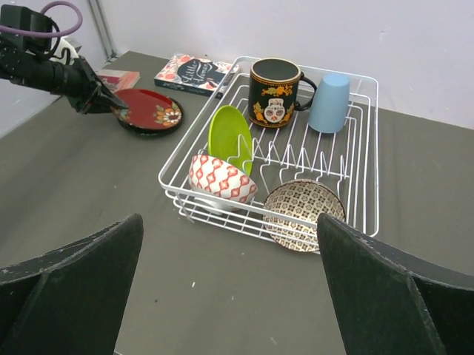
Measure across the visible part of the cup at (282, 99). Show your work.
True span ~ 13.8 cm
Edge pixels: (280, 126), (285, 60)
Span in the image = sqrt((285 - 280)**2 + (126 - 60)**2) = 66 px
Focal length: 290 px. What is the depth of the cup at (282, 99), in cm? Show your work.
Depth = focal length * true span / span in the image = 290 * 13.8 / 66 = 60.6 cm
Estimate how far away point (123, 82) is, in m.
0.78
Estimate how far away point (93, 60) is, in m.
0.89
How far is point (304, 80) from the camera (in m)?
0.61
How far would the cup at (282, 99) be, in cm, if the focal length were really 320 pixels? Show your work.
Depth = focal length * true span / span in the image = 320 * 13.8 / 66 = 66.9 cm
